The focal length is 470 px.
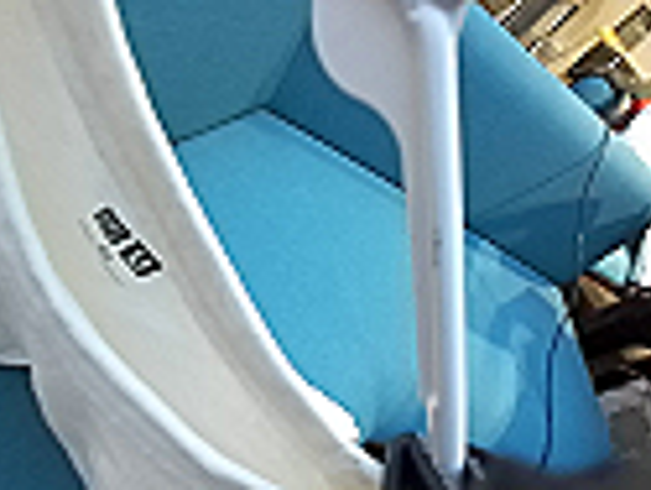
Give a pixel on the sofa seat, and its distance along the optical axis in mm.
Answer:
(330, 247), 764 mm

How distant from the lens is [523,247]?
107.1 centimetres

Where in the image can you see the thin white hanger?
[434, 263]

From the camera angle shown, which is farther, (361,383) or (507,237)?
(507,237)

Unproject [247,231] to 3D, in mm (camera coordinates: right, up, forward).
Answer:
(-113, 19, 686)

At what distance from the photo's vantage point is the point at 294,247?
0.720 metres

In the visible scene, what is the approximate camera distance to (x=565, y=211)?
1000mm

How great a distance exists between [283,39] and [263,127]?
0.512 feet

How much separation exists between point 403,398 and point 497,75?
57.9cm

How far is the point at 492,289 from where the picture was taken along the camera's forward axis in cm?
97.5

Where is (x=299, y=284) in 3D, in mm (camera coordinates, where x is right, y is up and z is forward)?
(-38, -57, 684)

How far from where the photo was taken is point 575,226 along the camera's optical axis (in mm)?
1028

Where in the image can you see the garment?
[44,273]

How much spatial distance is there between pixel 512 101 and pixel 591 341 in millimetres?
653

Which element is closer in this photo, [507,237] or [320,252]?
[320,252]

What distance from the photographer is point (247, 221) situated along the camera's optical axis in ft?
2.287

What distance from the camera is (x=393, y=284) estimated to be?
803mm

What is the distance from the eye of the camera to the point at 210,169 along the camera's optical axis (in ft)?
2.361

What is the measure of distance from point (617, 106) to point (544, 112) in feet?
3.539
